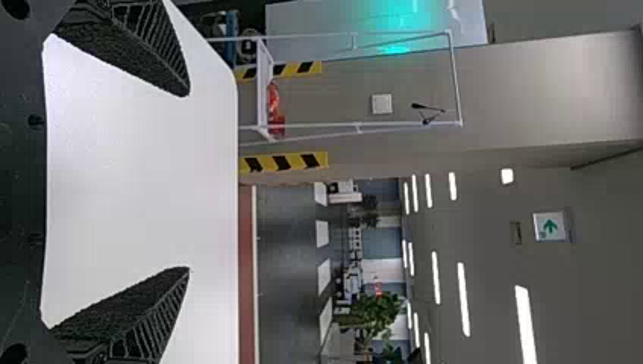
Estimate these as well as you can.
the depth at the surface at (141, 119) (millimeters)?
Close to 335mm.
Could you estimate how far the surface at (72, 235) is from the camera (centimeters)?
Roughly 24.8cm from the viewpoint.
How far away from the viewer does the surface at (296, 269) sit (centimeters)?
479.9cm, roughly.
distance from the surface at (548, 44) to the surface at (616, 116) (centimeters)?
56.9cm
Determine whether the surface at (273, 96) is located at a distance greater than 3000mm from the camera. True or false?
false
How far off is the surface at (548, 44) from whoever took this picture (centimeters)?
Its depth is about 199.7cm.
